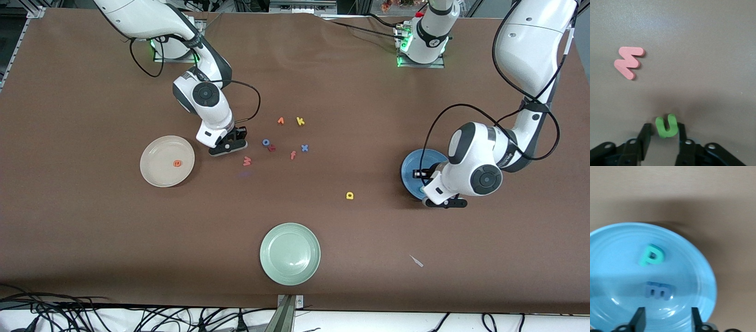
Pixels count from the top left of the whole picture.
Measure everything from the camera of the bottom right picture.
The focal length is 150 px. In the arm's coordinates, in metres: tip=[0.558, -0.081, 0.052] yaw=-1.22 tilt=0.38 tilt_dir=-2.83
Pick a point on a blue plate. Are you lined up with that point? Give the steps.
Blue plate: at (596, 268)
Going straight down, the gripper lands at: (670, 289)
Offset right in the image ≈ -0.097 m
Offset up in the image ≈ 0.032 m
Image right, in the arm's axes = (cos(yaw), sin(yaw)) = (cos(-1.22), sin(-1.22)) = (0.344, -0.939)
Image up, in the arm's axes = (-sin(yaw), cos(yaw)) = (0.939, 0.344)
Move = offset right · image right + offset up · image up = -0.097 · (0.344, -0.939) + 0.032 · (0.939, 0.344) = (-0.003, 0.102) m
New position = tip + move = (0.558, -0.081) + (-0.003, 0.102) = (0.555, 0.021) m
Distance to move = √((-0.003)² + 0.102²) = 0.102 m
Lined up (within 0.02 m)? 0.102 ≥ 0.02, so no
